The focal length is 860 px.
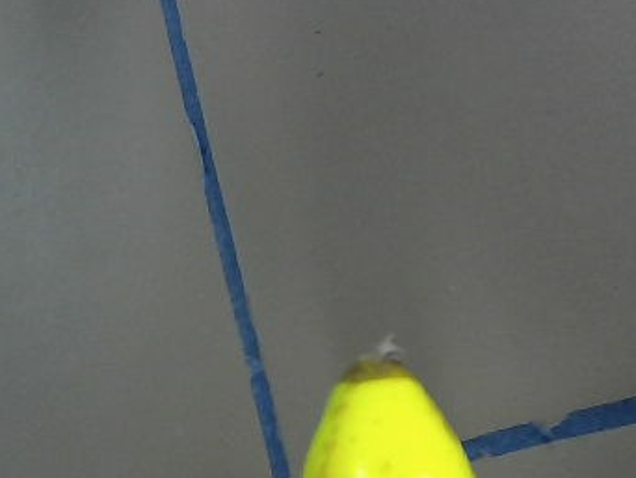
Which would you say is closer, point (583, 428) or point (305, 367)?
point (583, 428)

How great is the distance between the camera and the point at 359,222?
1.298 feet

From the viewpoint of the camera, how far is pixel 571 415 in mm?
339

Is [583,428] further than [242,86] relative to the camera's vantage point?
No

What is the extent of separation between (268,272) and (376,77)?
0.106m

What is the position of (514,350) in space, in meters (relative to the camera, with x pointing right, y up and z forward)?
(0.081, -0.046, 0.353)

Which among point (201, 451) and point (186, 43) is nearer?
point (201, 451)

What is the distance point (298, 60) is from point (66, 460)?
0.248m

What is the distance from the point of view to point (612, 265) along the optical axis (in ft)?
1.108

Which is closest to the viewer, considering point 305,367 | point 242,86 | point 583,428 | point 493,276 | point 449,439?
point 449,439

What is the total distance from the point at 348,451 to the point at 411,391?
1.7 cm

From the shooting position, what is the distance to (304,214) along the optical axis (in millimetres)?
411

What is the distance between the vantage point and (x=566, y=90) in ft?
1.163

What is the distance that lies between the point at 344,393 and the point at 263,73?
29.6 centimetres

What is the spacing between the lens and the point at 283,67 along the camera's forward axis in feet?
1.394

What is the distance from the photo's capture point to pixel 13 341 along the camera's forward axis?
497mm

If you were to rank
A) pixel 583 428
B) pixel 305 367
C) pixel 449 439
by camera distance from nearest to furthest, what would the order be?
1. pixel 449 439
2. pixel 583 428
3. pixel 305 367

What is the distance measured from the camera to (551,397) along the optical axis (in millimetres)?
344

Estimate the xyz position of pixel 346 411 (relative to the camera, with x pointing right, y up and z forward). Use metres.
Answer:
(0.005, -0.031, 0.153)

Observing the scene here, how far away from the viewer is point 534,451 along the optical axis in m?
0.345

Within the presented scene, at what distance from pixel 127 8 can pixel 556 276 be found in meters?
0.279

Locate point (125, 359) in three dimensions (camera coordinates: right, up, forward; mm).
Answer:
(-102, -64, 455)

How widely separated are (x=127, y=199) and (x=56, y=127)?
7.1 centimetres
